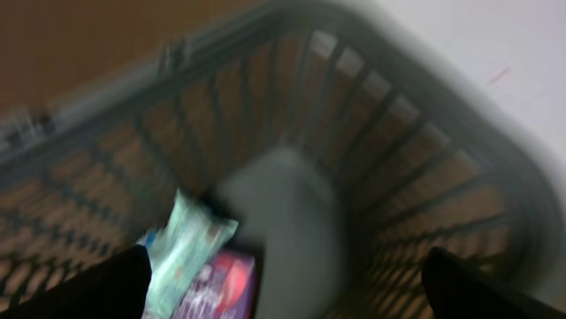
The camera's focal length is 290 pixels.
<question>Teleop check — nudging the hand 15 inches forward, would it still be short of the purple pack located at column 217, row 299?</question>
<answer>No.</answer>
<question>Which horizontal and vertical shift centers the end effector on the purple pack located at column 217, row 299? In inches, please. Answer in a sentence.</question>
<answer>Centering the claw on the purple pack located at column 217, row 299 means moving it 3.2 inches left and 8.9 inches down.</answer>
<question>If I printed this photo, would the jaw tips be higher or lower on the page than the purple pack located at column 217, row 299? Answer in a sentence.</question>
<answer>In the photo, the jaw tips appear higher than the purple pack located at column 217, row 299.</answer>
